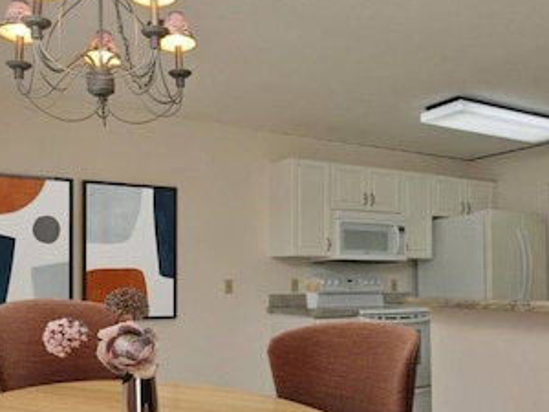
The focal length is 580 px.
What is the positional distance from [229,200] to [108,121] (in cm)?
105

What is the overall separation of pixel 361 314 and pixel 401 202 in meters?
1.16

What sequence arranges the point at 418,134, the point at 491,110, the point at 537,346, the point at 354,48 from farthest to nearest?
the point at 418,134 → the point at 491,110 → the point at 354,48 → the point at 537,346

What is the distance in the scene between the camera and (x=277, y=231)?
4.49 meters

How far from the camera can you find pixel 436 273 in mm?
5208

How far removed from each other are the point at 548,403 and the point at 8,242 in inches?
119

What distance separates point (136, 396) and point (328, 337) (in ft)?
2.98

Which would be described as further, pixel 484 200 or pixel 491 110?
pixel 484 200

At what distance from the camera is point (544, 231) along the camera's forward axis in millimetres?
5083

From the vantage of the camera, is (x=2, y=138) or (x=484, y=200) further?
(x=484, y=200)

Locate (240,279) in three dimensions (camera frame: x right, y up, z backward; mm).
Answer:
(-264, -567, -4367)

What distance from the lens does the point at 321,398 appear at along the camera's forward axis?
198 cm

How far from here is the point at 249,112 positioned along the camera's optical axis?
4.17 metres

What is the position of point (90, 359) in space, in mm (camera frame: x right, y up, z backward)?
(-768, -642, -2305)

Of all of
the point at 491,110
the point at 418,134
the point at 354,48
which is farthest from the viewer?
the point at 418,134

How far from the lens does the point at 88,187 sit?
376 cm

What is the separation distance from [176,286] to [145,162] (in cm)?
90

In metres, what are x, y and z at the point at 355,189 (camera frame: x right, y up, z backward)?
(0.64, 0.11, -4.74)

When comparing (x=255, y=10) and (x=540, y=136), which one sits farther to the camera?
(x=540, y=136)

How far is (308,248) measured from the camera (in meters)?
4.40

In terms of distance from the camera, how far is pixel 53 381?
2200mm

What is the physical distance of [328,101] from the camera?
13.0 feet

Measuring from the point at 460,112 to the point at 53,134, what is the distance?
8.57 ft
